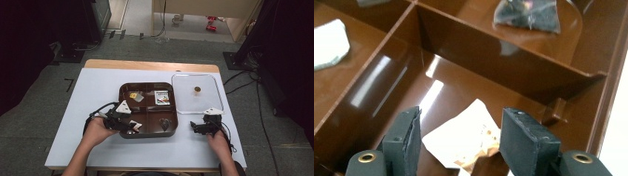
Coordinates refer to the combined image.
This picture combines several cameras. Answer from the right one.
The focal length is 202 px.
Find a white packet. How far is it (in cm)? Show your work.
Pixel: (463, 140)
Opposite edges: (441, 163), (490, 115)
Size in the image = √((490 − 441)² + (163 − 115)²) = 69 px
True size ≈ 4.9 cm
Depth = focal length × true size ÷ size in the image = 202 × 4.9 ÷ 69 = 14.3 cm
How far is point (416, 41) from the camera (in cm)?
15.7
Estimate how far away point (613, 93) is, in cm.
10.1
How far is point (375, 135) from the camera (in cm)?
15.2
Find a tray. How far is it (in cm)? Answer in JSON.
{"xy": [604, 112], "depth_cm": 9.9}
